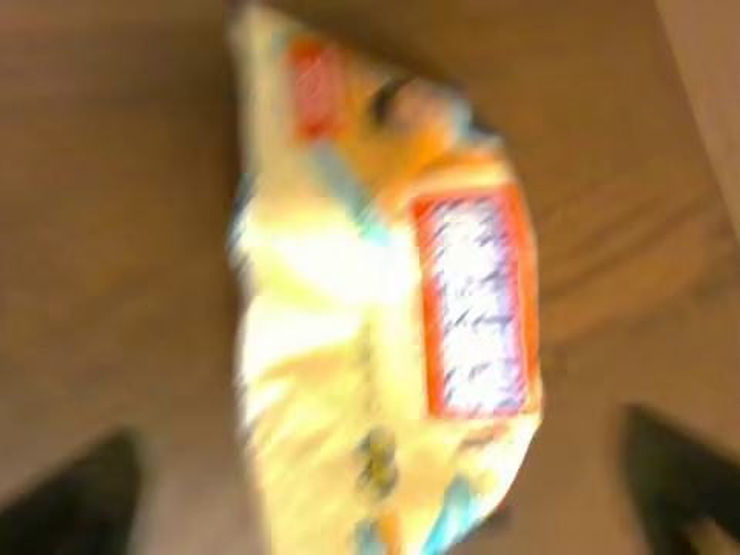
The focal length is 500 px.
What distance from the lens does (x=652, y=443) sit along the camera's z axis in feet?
0.261

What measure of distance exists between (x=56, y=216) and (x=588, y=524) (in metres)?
0.299

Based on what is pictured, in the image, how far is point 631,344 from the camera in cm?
28.7

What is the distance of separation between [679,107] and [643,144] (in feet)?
0.135

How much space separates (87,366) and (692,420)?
32.5 cm

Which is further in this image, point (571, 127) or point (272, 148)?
point (571, 127)

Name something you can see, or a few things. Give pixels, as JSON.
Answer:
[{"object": "yellow snack packet", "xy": [386, 309]}]

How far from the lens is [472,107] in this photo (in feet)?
0.874

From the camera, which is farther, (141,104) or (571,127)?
(571,127)

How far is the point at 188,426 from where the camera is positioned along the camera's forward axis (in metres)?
0.212

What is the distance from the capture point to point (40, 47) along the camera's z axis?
20.5 cm

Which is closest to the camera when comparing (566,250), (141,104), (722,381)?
(141,104)

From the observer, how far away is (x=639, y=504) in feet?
0.279

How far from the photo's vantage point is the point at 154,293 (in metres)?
0.212

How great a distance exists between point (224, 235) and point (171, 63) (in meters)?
0.080

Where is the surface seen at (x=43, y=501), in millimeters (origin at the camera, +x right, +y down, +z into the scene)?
(-44, 30, 66)

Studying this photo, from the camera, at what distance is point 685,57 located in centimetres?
31.7

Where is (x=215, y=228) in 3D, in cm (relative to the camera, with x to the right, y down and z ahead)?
(-6.9, -2.2, 22.1)
